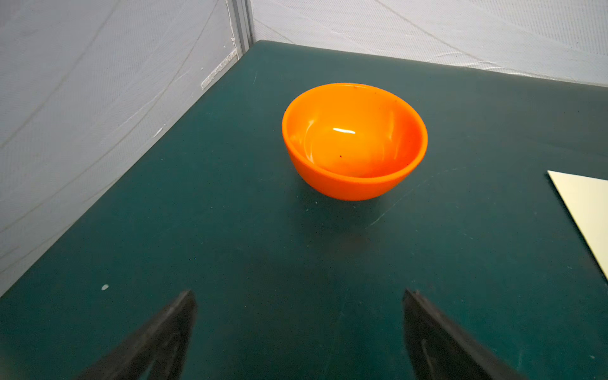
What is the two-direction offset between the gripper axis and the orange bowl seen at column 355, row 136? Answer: Move the gripper 5.5 cm to the right and 3.1 cm up.
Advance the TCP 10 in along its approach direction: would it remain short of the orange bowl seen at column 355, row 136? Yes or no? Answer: No.
